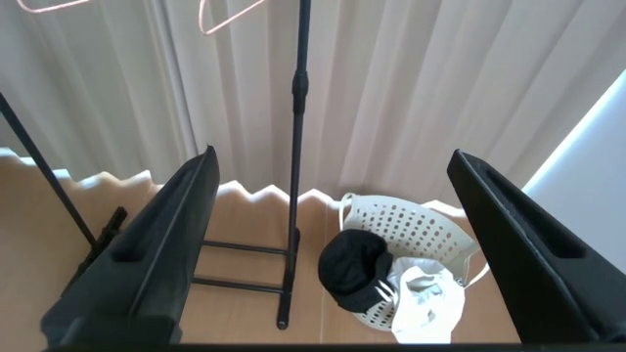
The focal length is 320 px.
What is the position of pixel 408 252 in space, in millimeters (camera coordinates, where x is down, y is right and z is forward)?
(308, 380, 1257)

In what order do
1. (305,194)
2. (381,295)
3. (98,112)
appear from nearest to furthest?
(381,295) → (98,112) → (305,194)

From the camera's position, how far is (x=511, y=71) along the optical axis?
1.004m

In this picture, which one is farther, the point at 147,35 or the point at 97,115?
the point at 97,115

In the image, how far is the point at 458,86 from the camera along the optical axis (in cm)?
104.8

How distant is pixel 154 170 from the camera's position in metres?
1.362

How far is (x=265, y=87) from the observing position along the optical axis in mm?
1127

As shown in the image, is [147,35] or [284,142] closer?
[147,35]

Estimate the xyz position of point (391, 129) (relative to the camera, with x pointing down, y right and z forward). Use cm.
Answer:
(-17.2, 29.7, 119.4)

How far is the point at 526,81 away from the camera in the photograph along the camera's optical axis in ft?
3.368

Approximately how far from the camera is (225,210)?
4.636 ft

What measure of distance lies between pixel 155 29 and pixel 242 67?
0.894ft

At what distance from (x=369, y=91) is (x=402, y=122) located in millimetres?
182

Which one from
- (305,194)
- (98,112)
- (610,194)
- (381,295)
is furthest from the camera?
(305,194)

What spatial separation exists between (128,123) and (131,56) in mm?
290

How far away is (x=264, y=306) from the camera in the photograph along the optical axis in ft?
3.720

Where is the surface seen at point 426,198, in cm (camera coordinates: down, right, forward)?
(11.0, 53.1, 147.2)

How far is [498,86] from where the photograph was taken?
1.042 meters

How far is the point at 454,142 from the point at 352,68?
1.659 ft

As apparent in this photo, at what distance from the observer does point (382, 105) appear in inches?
44.71

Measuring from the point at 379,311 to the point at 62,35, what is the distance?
1.315 meters

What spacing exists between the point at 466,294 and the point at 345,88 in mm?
927
